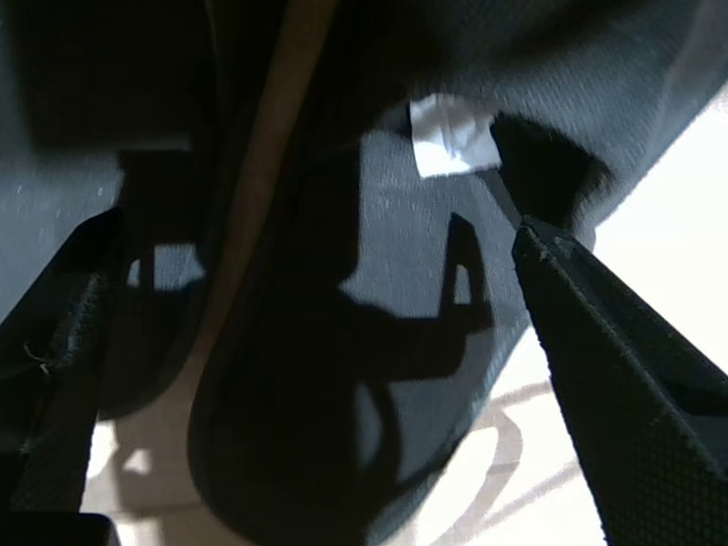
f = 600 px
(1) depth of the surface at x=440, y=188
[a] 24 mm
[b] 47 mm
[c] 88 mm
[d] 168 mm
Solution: d
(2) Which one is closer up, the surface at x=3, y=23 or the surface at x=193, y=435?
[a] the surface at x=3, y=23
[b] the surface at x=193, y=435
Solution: a
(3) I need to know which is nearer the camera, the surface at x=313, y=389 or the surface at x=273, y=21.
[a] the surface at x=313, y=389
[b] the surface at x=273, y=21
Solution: b
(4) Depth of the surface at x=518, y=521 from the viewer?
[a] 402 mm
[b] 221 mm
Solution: b
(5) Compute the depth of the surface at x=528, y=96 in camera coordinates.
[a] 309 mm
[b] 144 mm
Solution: b
